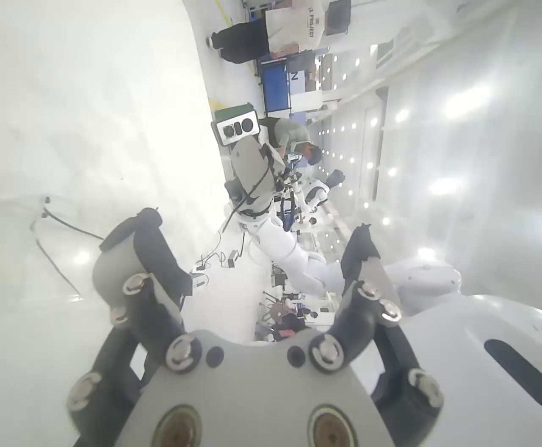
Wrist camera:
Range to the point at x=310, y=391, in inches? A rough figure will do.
2 in
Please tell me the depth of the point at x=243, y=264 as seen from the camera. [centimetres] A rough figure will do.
320 cm
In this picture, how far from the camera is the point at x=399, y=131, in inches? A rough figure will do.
173 in
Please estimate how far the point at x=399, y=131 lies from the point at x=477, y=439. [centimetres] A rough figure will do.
567 cm
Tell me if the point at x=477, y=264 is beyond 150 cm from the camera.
yes
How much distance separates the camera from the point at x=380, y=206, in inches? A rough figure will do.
203 in
